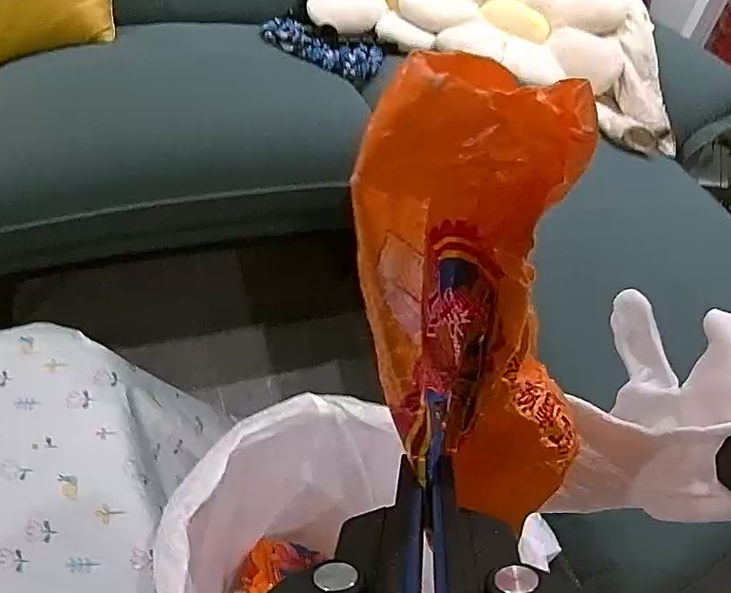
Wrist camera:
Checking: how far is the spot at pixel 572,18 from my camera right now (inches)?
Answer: 42.6 in
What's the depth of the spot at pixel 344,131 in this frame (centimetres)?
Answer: 84.6 cm
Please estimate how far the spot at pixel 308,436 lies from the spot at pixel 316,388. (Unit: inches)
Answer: 22.6 in
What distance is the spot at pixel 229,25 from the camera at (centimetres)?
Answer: 104.9 cm
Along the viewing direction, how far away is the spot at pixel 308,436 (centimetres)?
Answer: 38.8 cm
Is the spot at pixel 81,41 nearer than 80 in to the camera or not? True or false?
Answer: True
